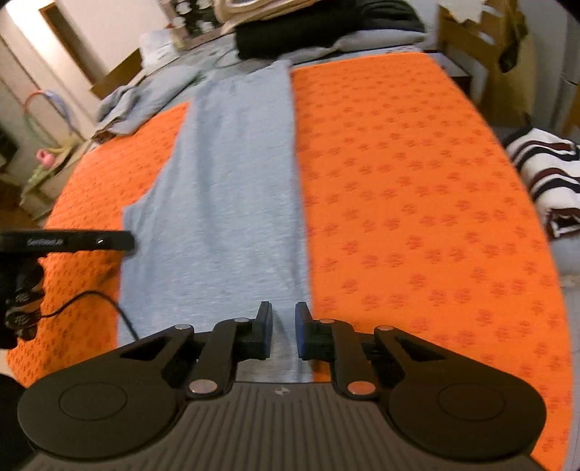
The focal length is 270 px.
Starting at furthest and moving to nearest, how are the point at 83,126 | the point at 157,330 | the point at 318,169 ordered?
the point at 83,126 → the point at 318,169 → the point at 157,330

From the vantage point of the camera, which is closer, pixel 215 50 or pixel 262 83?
pixel 262 83

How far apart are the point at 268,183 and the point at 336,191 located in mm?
60

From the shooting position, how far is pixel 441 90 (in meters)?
0.24

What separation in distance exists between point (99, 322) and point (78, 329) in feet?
0.16

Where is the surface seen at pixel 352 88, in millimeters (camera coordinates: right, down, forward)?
(85, -195, 291)

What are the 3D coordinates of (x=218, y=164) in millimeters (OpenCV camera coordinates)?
(-70, -83, 267)

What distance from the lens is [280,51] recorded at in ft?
1.20

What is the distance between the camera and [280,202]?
218mm

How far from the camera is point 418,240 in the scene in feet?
0.57

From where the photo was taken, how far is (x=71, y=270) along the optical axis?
0.30 metres

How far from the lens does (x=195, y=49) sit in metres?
0.74

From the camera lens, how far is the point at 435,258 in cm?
16.3

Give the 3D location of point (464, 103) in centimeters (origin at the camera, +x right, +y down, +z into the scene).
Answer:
(20.4, -16.0, 22.5)

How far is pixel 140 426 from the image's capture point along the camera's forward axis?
0.04m

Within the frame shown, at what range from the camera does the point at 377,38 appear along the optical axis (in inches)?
12.87

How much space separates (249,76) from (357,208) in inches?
12.10

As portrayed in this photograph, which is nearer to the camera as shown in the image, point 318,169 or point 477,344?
point 477,344

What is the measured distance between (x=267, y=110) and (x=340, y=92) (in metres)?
0.10

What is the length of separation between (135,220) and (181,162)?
88 mm

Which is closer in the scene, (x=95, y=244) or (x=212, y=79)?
(x=95, y=244)

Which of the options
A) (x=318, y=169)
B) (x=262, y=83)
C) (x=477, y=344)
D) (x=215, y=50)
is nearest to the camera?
(x=477, y=344)

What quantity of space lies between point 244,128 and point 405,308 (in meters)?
0.25
